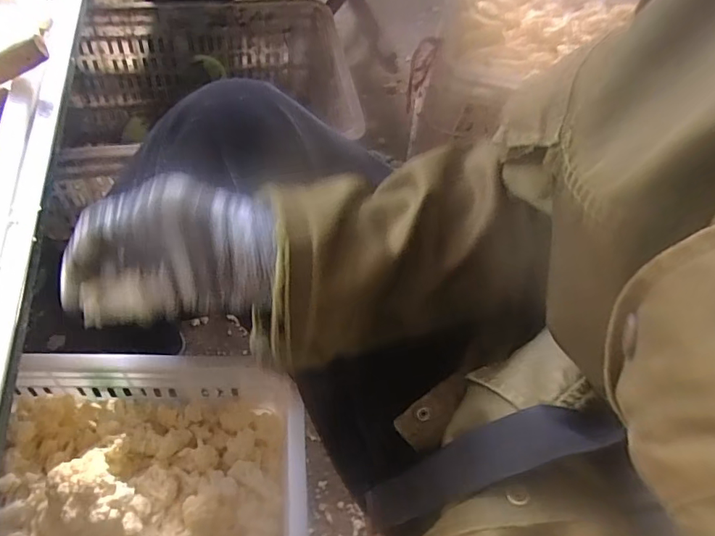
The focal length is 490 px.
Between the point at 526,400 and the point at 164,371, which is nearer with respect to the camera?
the point at 526,400

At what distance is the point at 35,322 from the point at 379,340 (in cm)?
68.1

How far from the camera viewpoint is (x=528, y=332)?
38.4 centimetres

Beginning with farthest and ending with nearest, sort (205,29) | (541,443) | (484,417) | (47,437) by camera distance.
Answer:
(205,29) → (47,437) → (484,417) → (541,443)

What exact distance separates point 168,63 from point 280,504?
81.3 centimetres

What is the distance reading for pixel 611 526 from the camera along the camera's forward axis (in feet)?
0.832

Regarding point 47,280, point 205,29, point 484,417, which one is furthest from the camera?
point 205,29

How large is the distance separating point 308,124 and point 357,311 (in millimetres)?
176

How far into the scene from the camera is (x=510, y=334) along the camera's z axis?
15.06 inches

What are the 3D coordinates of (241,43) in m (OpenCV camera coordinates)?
(-0.220, -0.415, 0.915)

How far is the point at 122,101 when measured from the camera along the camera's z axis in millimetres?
951

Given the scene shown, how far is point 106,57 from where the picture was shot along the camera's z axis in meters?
0.868

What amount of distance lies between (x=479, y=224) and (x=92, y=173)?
1.850 feet

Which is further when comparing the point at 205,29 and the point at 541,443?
the point at 205,29

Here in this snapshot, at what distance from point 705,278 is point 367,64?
1.249 meters

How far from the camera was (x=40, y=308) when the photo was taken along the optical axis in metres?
0.757

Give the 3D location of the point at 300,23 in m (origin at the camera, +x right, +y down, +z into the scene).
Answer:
(-0.106, -0.428, 0.883)

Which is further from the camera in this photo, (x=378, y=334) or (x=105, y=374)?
(x=105, y=374)

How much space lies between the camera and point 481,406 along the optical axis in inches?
11.60

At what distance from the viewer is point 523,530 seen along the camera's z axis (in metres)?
0.261

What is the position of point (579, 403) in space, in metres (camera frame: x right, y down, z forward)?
(0.115, 0.073, 0.273)

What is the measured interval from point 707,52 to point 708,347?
0.365 ft

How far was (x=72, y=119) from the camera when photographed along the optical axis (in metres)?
0.964
